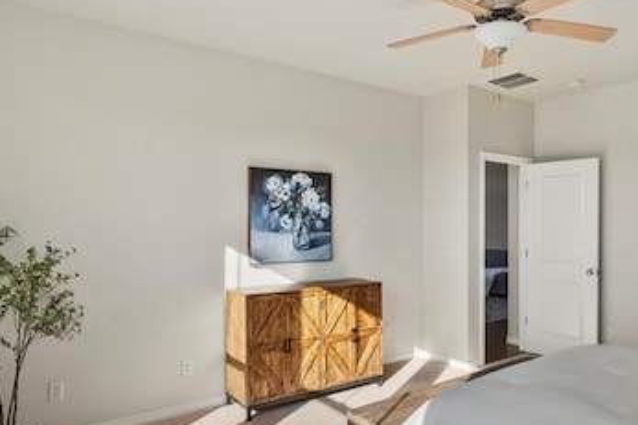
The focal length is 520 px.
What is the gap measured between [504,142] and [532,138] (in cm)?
51

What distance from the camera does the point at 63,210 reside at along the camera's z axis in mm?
3522

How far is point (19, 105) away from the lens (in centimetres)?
341

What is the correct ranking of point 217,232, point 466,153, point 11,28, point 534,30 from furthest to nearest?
point 466,153, point 217,232, point 11,28, point 534,30

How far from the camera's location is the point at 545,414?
181 centimetres

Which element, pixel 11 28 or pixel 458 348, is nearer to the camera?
pixel 11 28

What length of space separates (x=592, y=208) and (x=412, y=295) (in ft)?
6.30

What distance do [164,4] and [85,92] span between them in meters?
0.81

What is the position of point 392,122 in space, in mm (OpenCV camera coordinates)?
(739, -871, 5055)

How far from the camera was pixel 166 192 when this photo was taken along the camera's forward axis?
3.87 m

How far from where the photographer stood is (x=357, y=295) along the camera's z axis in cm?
422

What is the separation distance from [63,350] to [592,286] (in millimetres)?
4352

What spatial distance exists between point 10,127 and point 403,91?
10.5 ft

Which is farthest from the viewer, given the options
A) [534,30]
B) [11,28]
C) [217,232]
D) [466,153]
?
[466,153]

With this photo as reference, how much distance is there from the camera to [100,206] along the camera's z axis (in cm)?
363

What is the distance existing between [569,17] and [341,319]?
8.78 ft

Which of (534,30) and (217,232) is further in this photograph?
(217,232)

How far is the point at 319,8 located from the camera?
10.6 feet

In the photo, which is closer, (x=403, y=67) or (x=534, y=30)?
(x=534, y=30)

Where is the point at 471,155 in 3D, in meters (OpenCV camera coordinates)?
(1.46, -0.54, 4.81)

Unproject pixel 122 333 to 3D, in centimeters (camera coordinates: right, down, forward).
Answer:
(-128, 82, 368)

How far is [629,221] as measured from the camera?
14.9 feet

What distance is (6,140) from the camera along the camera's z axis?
133 inches
